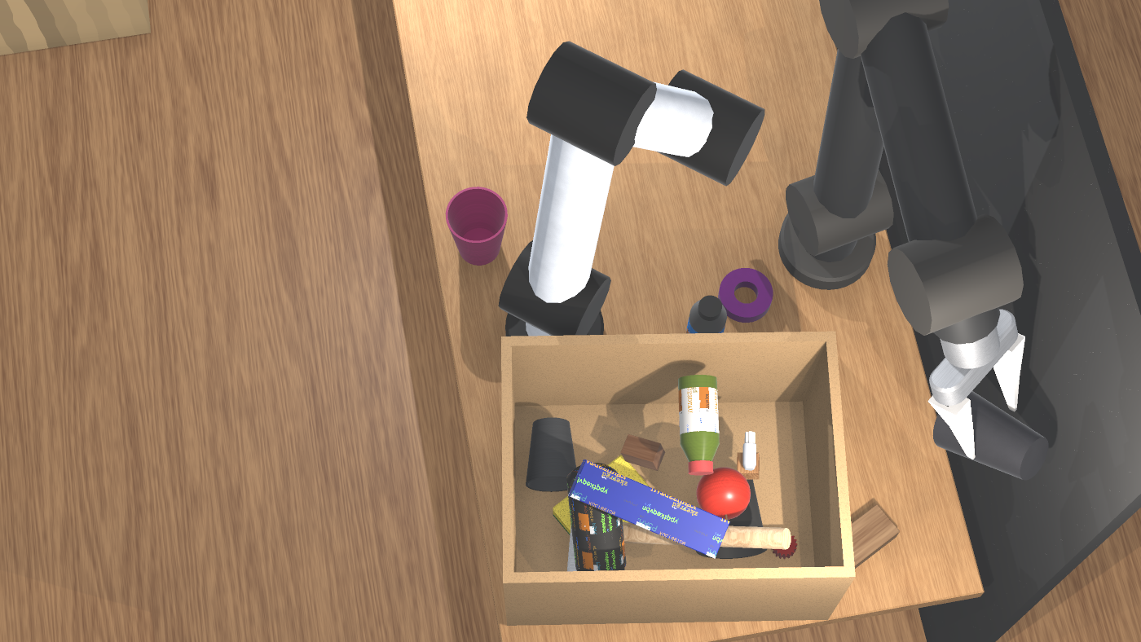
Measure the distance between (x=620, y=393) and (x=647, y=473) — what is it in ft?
0.359

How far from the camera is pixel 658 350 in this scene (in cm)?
219.7

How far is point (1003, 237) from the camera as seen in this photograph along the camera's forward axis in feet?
6.150

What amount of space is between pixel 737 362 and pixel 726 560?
0.842 feet

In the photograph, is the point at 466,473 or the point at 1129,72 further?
the point at 1129,72

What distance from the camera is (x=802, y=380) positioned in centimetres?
230.4

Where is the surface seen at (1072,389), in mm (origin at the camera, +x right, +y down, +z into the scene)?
(564, 77, 2053)

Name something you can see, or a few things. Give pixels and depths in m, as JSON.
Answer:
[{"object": "cup", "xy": [477, 223], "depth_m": 2.456}, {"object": "bottle", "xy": [707, 316], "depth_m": 2.315}]

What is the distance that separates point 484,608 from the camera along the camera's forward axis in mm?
2926

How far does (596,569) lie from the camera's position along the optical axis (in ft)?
7.200

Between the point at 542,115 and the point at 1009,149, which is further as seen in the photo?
the point at 1009,149

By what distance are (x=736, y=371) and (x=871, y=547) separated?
0.915 feet

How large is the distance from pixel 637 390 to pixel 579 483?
25.3 centimetres

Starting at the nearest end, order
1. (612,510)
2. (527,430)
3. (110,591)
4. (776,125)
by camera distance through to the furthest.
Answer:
(612,510), (527,430), (776,125), (110,591)

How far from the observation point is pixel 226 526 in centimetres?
297.2

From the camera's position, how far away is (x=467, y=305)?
242.9cm

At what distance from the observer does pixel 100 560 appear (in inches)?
116.10

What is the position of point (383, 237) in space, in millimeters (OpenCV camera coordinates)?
(-325, -145, 3168)
